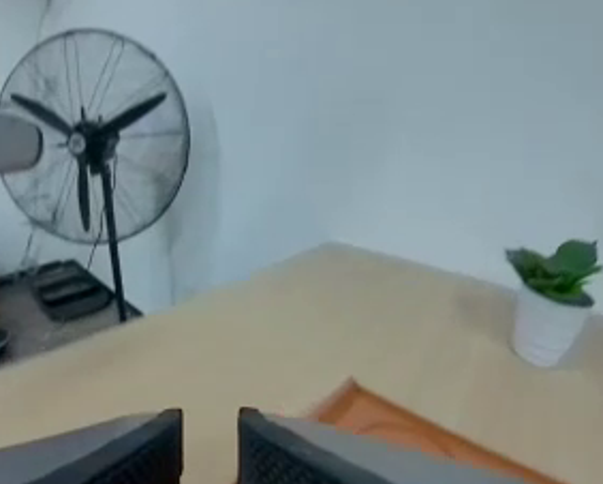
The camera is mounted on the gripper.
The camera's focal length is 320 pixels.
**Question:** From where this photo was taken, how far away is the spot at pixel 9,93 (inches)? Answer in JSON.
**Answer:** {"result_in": 28.8}

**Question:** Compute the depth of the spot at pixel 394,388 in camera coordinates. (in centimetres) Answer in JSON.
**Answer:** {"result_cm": 35.0}

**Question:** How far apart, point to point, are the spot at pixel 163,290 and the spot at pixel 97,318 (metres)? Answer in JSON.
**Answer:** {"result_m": 0.592}

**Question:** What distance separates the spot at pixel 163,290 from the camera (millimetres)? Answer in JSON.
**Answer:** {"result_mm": 1390}

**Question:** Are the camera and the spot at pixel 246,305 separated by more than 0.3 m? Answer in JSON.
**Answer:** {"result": true}

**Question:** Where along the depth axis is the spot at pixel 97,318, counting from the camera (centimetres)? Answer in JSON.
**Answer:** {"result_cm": 157.0}

